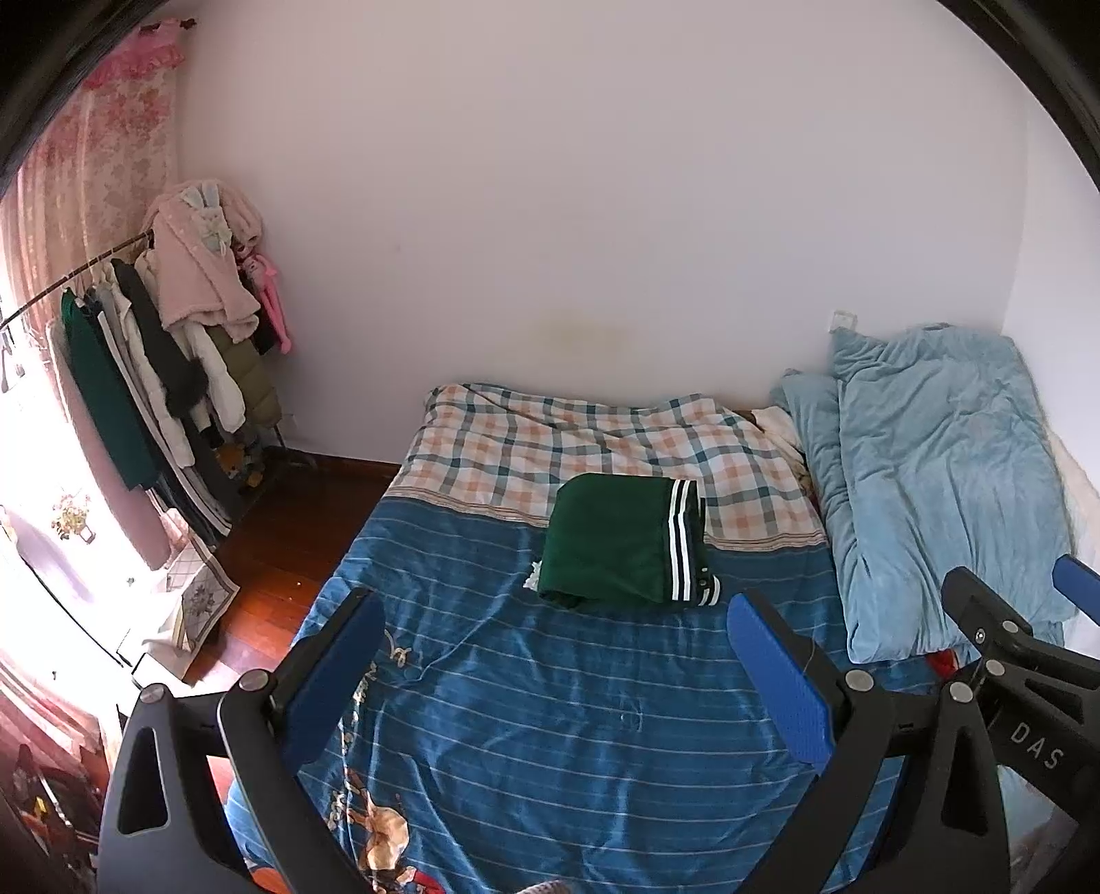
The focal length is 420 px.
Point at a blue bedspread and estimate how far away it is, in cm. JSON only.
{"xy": [536, 740], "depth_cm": 57.1}
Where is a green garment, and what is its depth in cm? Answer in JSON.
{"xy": [624, 538], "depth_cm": 73.8}
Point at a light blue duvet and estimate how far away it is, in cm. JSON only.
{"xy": [899, 492], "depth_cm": 72.3}
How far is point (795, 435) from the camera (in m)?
1.027
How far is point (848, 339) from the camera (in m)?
0.959
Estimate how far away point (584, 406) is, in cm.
123.8
